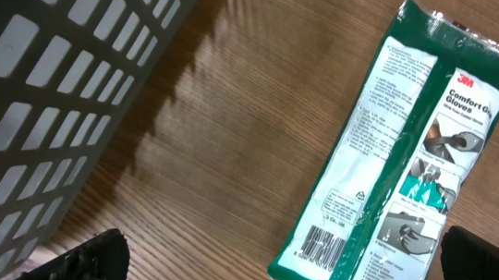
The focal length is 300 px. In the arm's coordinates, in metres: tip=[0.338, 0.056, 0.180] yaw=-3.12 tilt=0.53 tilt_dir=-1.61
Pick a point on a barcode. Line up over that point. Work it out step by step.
Barcode: pixel (322, 248)
Spot straight below the gripper: (277, 189)
Error right in the picture ≈ 0.041 m
Error up in the picture ≈ -0.050 m
Picture right, in the arm's axes = (cos(yaw), sin(yaw)) = (cos(-3.12), sin(-3.12)) = (-1.000, -0.022)
Picture up, in the arm's axes = (-sin(yaw), cos(yaw)) = (0.022, -1.000)
Move = error right × picture right + error up × picture up = 0.041 × (-1.000, -0.022) + (-0.050) × (0.022, -1.000) = (-0.042, 0.049) m
New position = tip + move = (0.338, 0.056) + (-0.042, 0.049) = (0.296, 0.105) m
Distance to move = √((-0.042)² + 0.049²) = 0.065 m
Lined up already (within 0.02 m)? 0.065 ≥ 0.02, so no
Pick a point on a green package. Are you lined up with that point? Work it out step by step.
Green package: pixel (353, 259)
Spot straight below the gripper: (277, 189)
Error right in the picture ≈ 0.069 m
Error up in the picture ≈ -0.060 m
Picture right, in the arm's axes = (cos(yaw), sin(yaw)) = (cos(-3.12), sin(-3.12)) = (-1.000, -0.022)
Picture up, in the arm's axes = (-sin(yaw), cos(yaw)) = (0.022, -1.000)
Move = error right × picture right + error up × picture up = 0.069 × (-1.000, -0.022) + (-0.060) × (0.022, -1.000) = (-0.070, 0.058) m
New position = tip + move = (0.338, 0.056) + (-0.070, 0.058) = (0.268, 0.114) m
Distance to move = √((-0.070)² + 0.058²) = 0.091 m
Lined up (within 0.02 m)? 0.091 ≥ 0.02, so no
